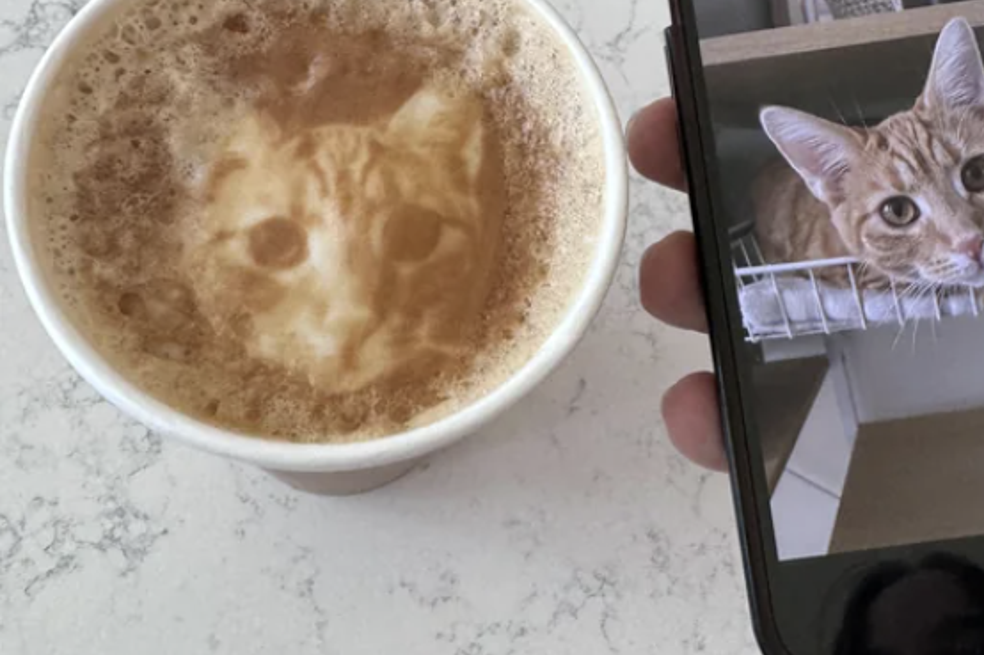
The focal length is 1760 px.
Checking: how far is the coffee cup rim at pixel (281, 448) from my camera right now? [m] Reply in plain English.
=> Seen from the camera, the coffee cup rim at pixel (281, 448) lies at a depth of 0.249 meters.
